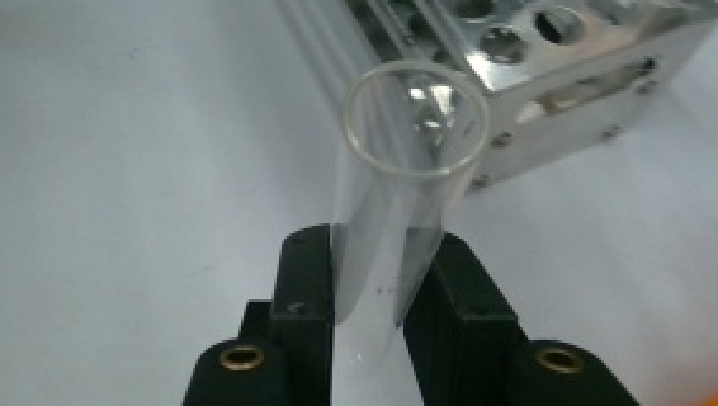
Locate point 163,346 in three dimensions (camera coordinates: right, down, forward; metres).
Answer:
(-0.079, 0.058, 0.215)

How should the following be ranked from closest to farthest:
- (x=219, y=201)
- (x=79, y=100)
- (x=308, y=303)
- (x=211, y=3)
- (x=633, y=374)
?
(x=308, y=303) → (x=633, y=374) → (x=219, y=201) → (x=79, y=100) → (x=211, y=3)

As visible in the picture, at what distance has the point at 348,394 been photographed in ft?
0.69

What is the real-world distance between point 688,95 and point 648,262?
0.333ft

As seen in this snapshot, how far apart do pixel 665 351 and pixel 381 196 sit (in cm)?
21.1

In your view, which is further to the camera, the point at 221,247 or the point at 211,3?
the point at 211,3

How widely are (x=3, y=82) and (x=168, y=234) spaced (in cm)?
13.0

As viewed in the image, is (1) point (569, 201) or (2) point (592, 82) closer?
(2) point (592, 82)

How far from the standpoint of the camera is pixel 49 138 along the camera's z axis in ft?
0.85

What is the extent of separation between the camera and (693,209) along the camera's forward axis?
0.26 m

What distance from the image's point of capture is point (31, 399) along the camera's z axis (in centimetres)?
20.1

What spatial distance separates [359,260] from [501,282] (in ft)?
0.56

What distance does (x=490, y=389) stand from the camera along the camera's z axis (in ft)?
0.25

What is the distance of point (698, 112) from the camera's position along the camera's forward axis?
28.8cm

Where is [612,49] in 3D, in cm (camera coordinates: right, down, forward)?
(8.9, -5.4, 20.4)

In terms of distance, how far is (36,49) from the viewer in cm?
28.4

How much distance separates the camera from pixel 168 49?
28.9 centimetres
